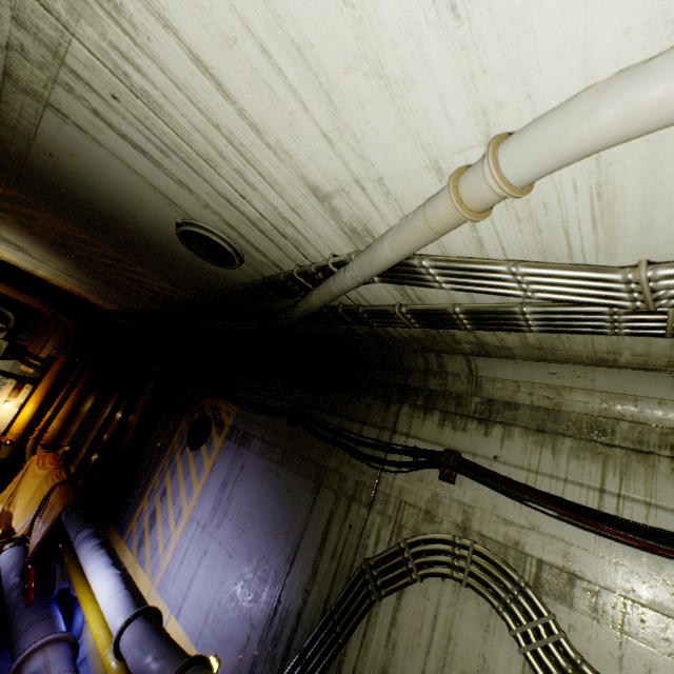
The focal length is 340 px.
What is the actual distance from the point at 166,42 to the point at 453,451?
464 centimetres

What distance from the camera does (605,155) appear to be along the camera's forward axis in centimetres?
164

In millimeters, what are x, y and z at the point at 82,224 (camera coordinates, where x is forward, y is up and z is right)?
(5035, 1676, -3800)

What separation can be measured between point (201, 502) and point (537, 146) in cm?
765

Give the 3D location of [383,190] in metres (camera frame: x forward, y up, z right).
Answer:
(2.34, 1.02, 0.32)

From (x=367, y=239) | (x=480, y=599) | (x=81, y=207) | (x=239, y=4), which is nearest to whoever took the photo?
(x=239, y=4)

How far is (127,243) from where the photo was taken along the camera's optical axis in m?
5.09

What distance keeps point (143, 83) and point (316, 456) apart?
5087 millimetres

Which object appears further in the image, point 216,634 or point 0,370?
point 0,370

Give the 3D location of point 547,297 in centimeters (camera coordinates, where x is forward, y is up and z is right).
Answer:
(254, 30, 159)

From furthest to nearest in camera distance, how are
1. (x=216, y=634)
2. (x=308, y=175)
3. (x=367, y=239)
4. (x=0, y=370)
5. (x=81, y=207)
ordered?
(x=0, y=370), (x=216, y=634), (x=81, y=207), (x=367, y=239), (x=308, y=175)

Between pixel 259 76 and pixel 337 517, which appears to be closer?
pixel 259 76

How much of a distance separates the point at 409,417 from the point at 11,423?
12864mm

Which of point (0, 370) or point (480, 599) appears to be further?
point (0, 370)

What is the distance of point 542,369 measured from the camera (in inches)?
155

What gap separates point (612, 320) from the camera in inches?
101

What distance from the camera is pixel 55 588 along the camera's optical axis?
6.70 m

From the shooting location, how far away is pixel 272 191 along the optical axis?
2771mm

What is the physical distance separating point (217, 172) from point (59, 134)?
65.6 inches

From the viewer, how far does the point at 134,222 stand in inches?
170

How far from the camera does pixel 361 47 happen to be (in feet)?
5.20

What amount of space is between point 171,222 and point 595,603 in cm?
574

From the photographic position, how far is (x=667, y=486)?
10.2 feet
